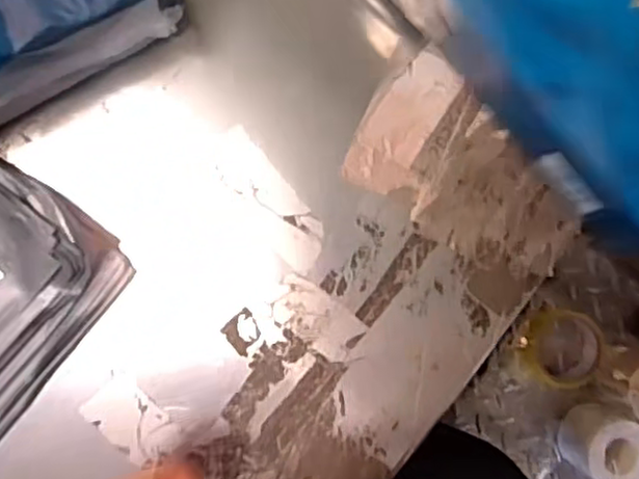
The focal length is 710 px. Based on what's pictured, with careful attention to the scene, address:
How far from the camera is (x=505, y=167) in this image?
1.968 ft

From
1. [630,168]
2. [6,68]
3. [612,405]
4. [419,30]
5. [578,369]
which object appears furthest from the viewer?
[578,369]

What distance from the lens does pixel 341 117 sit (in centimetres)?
61.0

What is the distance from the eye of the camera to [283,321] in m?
0.604

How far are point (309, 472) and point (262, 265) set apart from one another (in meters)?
0.177

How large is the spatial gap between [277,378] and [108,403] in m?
0.137

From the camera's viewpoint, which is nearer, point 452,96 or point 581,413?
point 452,96

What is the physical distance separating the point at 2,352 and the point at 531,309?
60.1cm

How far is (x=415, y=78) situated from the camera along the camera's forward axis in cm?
59.7

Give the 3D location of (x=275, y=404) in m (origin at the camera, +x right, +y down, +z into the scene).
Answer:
(-0.035, 0.137, 0.603)

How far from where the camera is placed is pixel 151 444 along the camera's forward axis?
60.2 centimetres

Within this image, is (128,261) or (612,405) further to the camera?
(612,405)

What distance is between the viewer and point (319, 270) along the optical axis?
1.976 ft

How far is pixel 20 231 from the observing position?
0.580 meters

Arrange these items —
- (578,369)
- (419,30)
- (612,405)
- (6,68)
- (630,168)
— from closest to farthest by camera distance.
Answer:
(630,168) → (6,68) → (419,30) → (612,405) → (578,369)

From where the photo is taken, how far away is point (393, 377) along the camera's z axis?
0.603 m

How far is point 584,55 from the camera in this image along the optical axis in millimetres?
459

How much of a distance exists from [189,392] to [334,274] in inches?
5.99

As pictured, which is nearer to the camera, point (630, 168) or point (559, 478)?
point (630, 168)

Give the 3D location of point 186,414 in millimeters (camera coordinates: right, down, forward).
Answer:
(-107, 143, 603)

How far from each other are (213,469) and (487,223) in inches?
12.06

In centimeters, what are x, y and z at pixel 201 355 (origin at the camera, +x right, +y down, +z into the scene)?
(-9.6, 9.6, 60.5)

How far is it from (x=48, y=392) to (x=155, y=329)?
0.094 m
